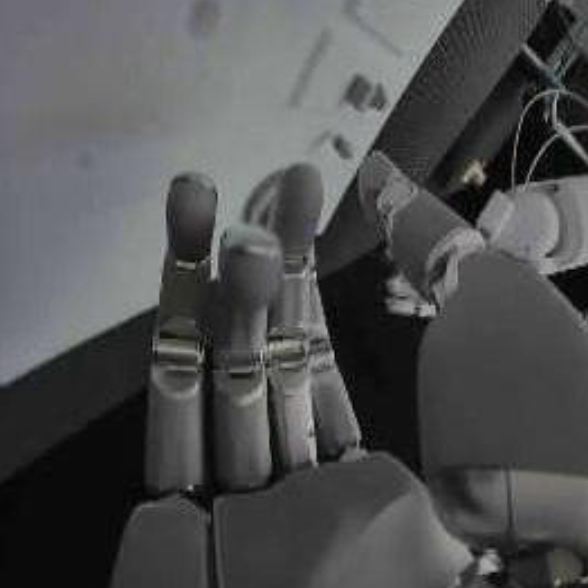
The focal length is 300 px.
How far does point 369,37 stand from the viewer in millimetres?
195

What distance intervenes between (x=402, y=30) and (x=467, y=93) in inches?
13.62

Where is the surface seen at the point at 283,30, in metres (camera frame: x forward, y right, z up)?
(0.153, -0.012, 0.124)

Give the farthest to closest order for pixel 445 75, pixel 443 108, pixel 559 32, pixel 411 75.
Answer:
pixel 559 32
pixel 443 108
pixel 445 75
pixel 411 75

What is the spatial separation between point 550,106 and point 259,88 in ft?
4.146

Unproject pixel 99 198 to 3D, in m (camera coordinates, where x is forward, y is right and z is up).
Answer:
(0.147, -0.108, 0.039)

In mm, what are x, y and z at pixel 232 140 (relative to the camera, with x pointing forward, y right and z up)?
(192, -44, 81)

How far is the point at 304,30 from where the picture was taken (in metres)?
0.161

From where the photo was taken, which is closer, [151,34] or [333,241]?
[151,34]

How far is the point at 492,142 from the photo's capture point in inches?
49.95

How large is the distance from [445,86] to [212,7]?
385 mm

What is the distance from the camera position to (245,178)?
0.230 m

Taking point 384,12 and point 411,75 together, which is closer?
point 384,12

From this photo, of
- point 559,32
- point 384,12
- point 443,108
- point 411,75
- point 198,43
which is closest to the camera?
point 198,43

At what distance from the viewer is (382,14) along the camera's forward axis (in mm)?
181

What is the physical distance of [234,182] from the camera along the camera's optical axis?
224mm

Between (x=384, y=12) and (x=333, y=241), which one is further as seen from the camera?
(x=333, y=241)

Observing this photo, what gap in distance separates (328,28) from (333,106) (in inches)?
2.73

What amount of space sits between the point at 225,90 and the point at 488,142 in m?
1.586

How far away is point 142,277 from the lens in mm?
219

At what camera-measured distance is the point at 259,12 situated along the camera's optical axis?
0.443 ft

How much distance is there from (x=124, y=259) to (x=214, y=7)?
0.448ft

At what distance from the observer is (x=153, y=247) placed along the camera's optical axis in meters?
0.208
